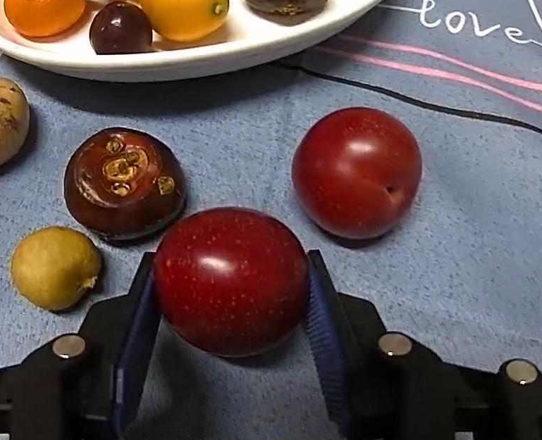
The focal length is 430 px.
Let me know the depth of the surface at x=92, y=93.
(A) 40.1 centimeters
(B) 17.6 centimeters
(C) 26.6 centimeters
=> B
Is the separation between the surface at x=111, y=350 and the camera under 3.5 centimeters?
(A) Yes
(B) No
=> B
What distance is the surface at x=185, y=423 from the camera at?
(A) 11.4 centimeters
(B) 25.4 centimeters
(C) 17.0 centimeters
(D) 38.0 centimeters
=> A
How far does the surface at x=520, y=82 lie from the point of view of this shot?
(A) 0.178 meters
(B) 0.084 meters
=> A
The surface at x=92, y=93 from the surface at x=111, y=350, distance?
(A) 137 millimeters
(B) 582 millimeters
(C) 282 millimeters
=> A
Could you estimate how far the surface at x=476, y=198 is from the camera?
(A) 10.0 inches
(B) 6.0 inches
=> B
